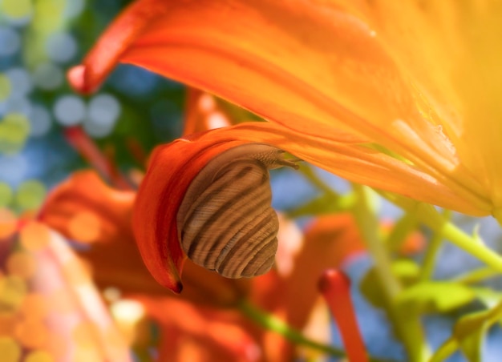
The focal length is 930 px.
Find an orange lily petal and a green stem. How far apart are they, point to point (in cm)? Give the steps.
Orange lily petal: at (120, 243), depth ≈ 19.4 cm
Green stem: at (285, 329), depth ≈ 19.2 cm
Offset in the image plane ≈ 3.9 cm
Depth offset = 19.4 - 19.2 = 0.2 cm
Total distance = sqrt(offset in the image plane^2 + depth offset^2) = sqrt(3.9^2 + 0.2^2) = 3.9 cm
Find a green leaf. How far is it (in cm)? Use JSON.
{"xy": [436, 296], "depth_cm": 18.0}
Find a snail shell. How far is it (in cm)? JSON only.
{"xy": [232, 212], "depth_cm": 14.7}
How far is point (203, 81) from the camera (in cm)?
12.6
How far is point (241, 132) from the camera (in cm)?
13.3
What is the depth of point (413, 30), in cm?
12.4
